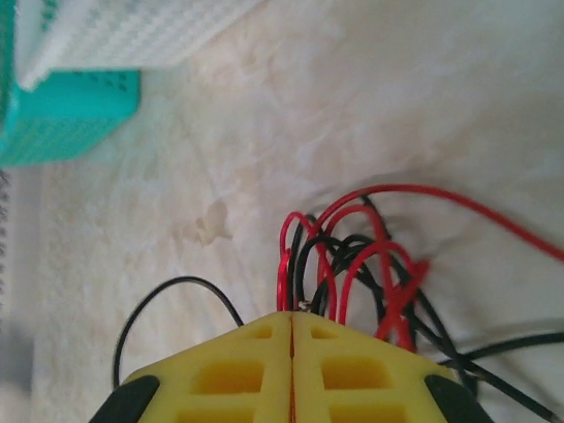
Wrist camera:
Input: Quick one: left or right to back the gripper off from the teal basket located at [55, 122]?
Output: Right
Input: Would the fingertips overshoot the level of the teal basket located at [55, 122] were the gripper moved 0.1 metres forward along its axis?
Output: No
